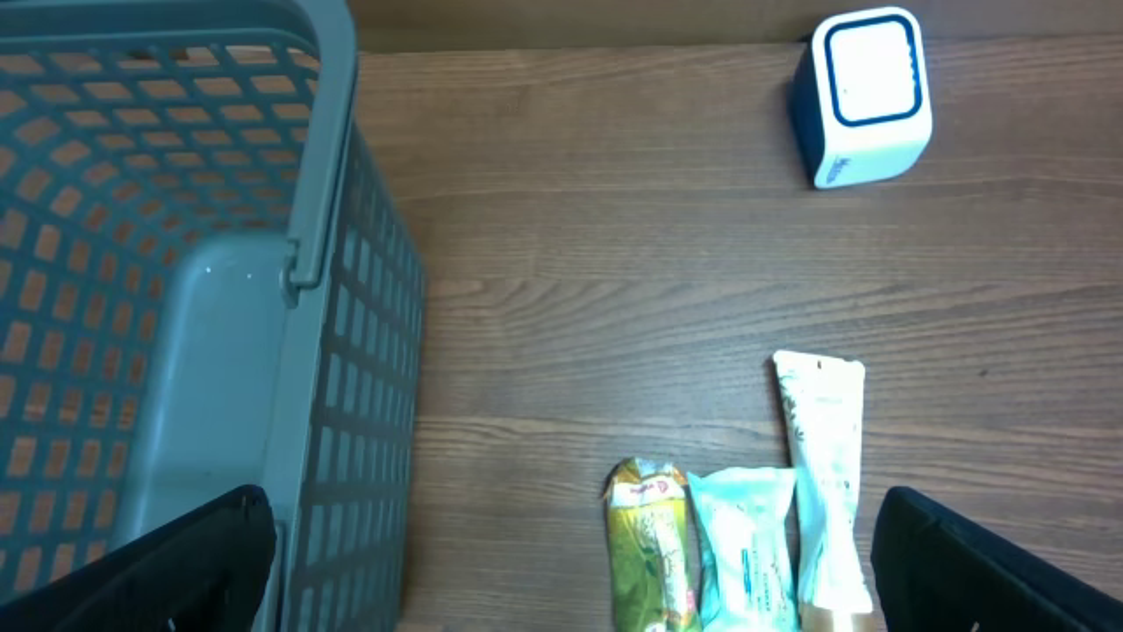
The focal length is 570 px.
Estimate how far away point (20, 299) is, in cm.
36.6
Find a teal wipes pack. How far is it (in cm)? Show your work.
Pixel: (743, 497)
Edges: (702, 551), (786, 549)
Size in the image = √((786 − 702)² + (551 − 549)²) = 84 px
Real size ≈ 6.1 cm
Distance = focal length × real size / size in the image = 570 × 6.1 / 84 = 41.4 cm
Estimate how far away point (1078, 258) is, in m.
0.49
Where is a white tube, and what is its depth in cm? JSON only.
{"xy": [820, 380], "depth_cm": 45.3}
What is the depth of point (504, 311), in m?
0.51
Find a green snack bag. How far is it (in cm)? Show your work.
Pixel: (644, 494)
Edges: (609, 549), (686, 543)
Size in the image = √((686 − 609)² + (549 − 543)²) = 77 px
Real size ≈ 5.8 cm
Distance = focal length × real size / size in the image = 570 × 5.8 / 77 = 42.9 cm
